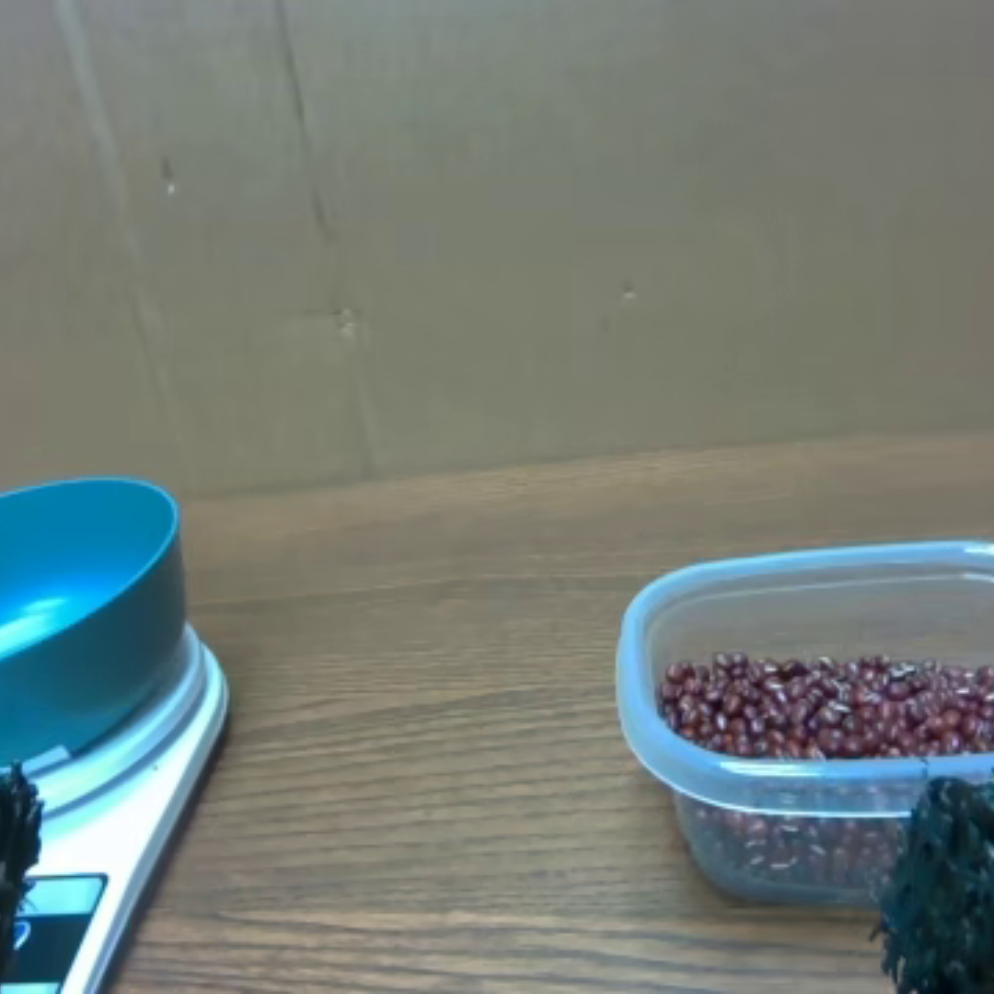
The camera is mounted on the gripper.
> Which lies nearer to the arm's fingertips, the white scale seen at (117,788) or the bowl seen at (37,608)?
the white scale
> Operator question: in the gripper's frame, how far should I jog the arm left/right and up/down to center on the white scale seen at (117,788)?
left: 143 mm, then down: 181 mm
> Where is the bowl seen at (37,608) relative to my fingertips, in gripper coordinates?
left: 219 mm, then down: 164 mm, then forward: 305 mm
